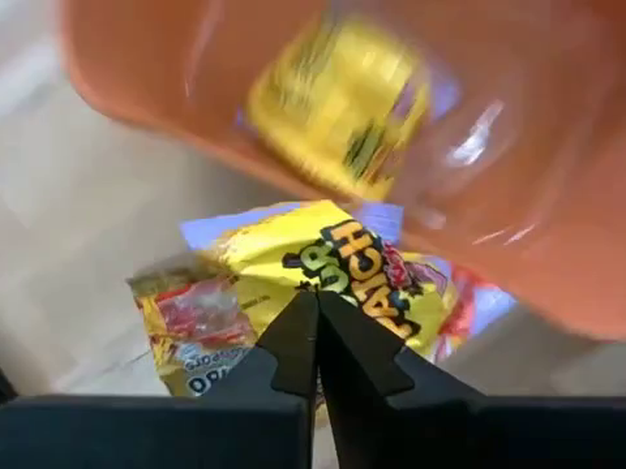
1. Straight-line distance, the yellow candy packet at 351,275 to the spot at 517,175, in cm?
Approximately 12.3cm.
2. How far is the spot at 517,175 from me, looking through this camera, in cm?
Approximately 20.4cm.
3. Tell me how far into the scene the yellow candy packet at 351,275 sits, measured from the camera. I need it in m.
Approximately 0.123m.
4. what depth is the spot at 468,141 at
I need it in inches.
Approximately 8.0in.
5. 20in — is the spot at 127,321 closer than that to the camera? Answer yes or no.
Yes.
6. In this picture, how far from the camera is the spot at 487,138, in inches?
Approximately 8.0in.
